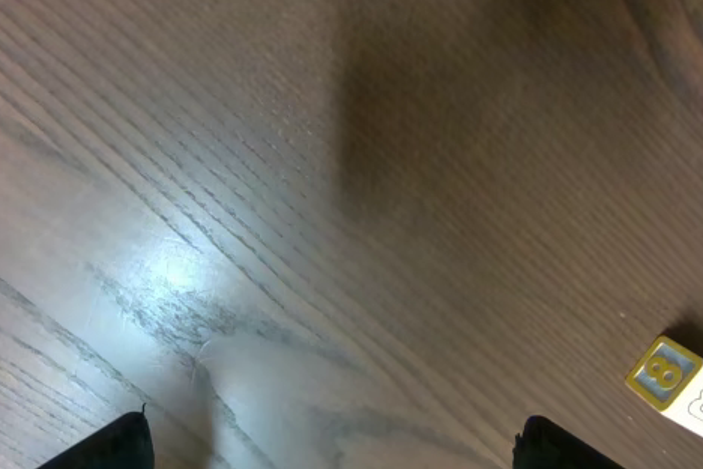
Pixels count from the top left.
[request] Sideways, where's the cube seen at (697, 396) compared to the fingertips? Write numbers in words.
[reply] right by sixteen centimetres
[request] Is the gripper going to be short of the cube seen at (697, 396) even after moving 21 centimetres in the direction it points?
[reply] no
